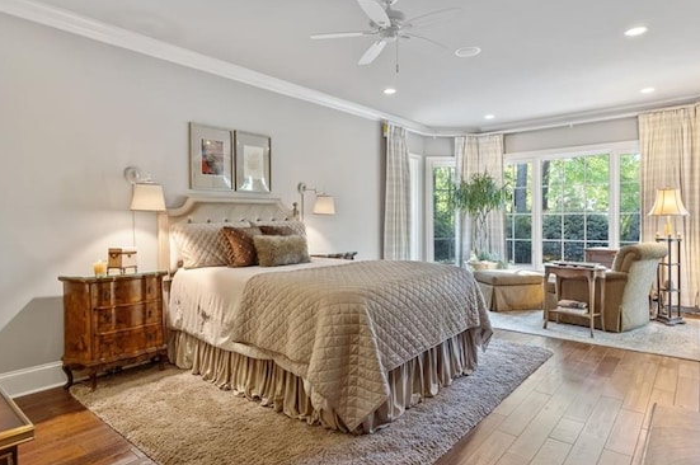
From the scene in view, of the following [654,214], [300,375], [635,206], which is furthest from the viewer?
[635,206]

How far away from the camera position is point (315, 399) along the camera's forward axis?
2411 mm

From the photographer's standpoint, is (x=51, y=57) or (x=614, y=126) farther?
(x=614, y=126)

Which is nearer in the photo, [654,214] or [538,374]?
[538,374]

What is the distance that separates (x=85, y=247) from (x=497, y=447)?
3.21 m

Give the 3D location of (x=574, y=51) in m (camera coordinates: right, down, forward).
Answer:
(2.07, -1.67, 3.98)

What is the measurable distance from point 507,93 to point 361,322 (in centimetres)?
412

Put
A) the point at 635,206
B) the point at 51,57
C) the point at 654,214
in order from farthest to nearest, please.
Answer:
the point at 635,206, the point at 654,214, the point at 51,57

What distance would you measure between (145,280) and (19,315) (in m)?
0.85

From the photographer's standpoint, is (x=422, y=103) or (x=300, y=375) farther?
(x=422, y=103)

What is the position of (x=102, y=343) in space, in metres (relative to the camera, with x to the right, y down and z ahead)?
(-1.78, 0.80, 2.97)

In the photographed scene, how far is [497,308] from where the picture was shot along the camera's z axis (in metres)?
5.60

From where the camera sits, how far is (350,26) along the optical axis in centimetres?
339

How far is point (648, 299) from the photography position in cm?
496

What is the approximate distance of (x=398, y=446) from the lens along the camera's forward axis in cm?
227

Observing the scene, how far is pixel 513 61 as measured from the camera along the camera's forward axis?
4198 millimetres

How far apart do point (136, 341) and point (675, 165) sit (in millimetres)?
6462

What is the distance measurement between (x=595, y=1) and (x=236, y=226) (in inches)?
130

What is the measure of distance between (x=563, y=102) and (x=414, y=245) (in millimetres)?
3031

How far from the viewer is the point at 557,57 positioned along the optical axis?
13.5 ft

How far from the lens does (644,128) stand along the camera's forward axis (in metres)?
5.76

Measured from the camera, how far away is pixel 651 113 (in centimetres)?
572

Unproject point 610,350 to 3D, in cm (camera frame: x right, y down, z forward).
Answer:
(242, 110, 399)
